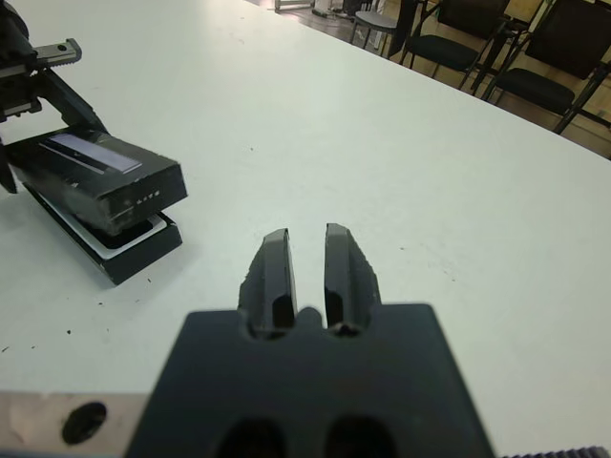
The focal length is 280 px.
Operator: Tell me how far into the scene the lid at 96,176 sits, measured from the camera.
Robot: Estimated at 6.5in.
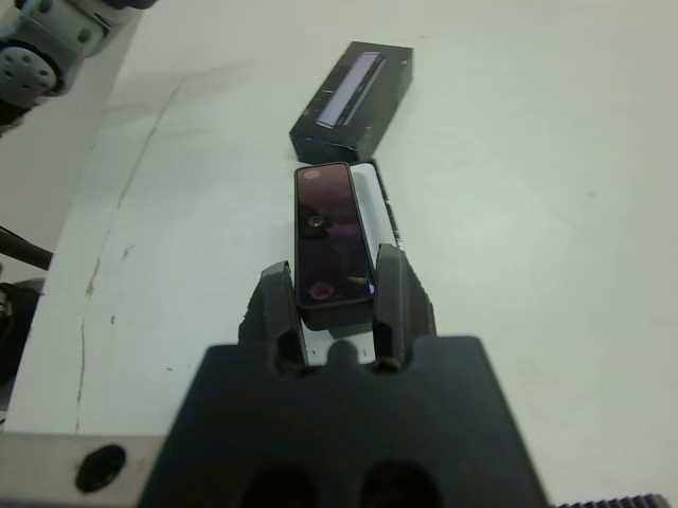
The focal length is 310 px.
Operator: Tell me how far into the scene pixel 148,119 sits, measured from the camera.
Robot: Estimated at 11.9in.
